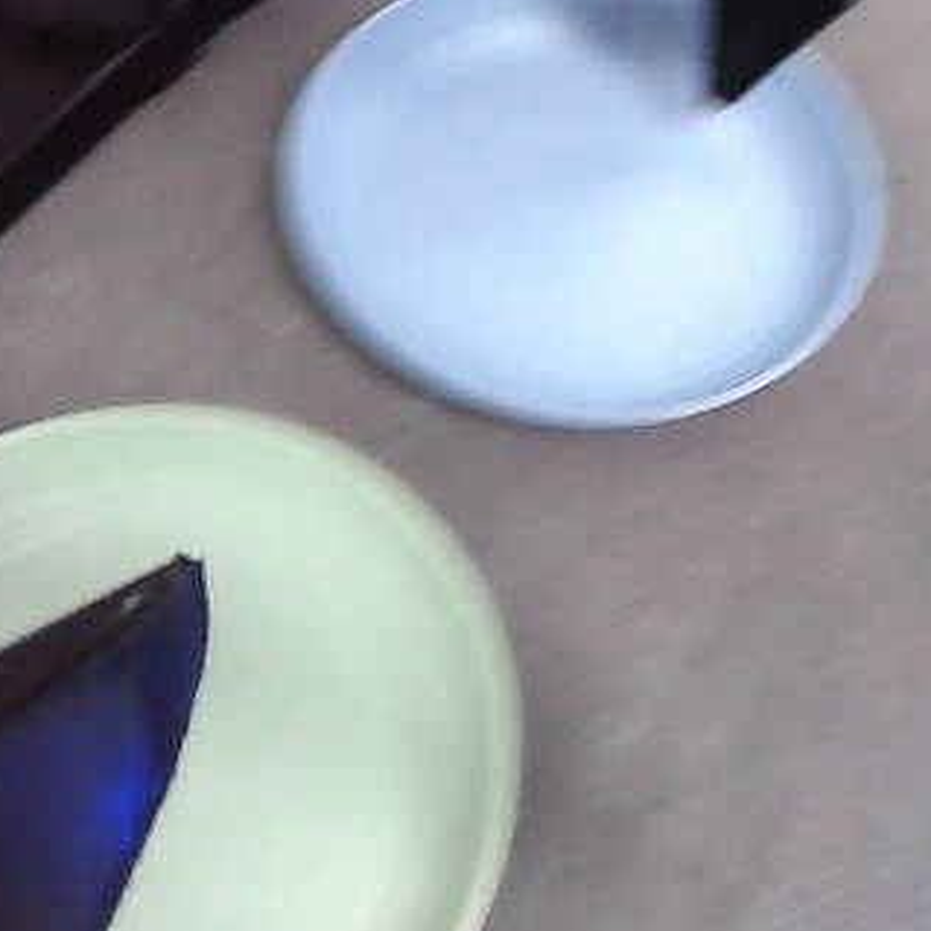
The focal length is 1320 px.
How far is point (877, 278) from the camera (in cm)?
47.4
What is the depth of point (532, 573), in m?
0.400
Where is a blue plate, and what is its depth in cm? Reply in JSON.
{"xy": [526, 208], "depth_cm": 46.9}
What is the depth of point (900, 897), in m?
0.365
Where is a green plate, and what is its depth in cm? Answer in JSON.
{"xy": [319, 871], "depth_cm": 34.7}
